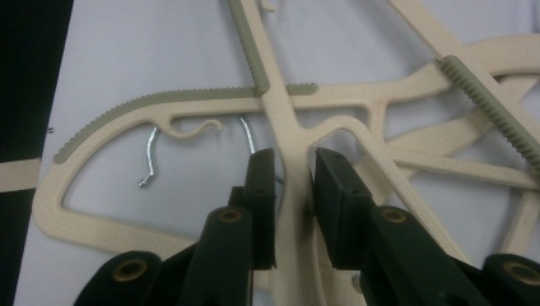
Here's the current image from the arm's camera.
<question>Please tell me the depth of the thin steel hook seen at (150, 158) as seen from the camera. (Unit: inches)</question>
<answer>4.9</answer>
